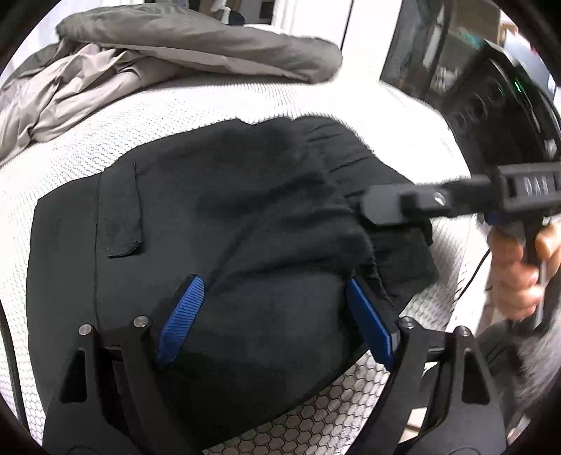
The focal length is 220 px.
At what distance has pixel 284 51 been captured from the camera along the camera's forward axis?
452mm

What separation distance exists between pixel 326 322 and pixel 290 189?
108 millimetres

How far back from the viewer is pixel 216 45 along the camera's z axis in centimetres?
39.6

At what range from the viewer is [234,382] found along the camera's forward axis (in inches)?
4.08

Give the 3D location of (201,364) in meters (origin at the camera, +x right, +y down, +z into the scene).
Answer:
(-0.046, 0.084, 0.107)

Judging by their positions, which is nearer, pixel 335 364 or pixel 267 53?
pixel 335 364

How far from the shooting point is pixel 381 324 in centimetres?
7.7

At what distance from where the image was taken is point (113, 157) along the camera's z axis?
10.38 inches

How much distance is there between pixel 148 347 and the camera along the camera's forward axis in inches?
2.46

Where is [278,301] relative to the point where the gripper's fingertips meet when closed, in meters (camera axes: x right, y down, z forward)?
(0.001, 0.013, 0.004)

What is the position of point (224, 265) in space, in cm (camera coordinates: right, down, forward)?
(-3.7, 2.7, 15.0)

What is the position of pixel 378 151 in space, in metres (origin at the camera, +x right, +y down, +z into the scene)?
(0.194, -0.145, 0.362)

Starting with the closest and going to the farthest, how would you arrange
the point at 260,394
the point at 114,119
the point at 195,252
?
1. the point at 260,394
2. the point at 195,252
3. the point at 114,119

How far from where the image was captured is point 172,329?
78 millimetres

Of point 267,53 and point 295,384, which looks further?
point 267,53

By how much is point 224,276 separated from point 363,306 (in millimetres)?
93

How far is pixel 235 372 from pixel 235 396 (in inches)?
0.65

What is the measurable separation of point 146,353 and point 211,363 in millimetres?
64

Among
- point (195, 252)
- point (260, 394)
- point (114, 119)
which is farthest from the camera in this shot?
point (114, 119)

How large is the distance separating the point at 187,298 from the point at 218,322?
3.7 centimetres

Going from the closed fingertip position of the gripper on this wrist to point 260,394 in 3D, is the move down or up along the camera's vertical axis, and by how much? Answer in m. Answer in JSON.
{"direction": "down", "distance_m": 0.065}

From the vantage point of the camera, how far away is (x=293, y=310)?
0.131 metres

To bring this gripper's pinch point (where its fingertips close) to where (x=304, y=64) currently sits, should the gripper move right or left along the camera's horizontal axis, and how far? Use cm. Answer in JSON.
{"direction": "right", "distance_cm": 8.0}

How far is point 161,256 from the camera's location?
152mm

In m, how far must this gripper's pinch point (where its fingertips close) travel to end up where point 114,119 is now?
0.497

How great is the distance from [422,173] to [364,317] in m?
0.371

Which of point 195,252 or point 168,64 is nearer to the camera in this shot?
point 195,252
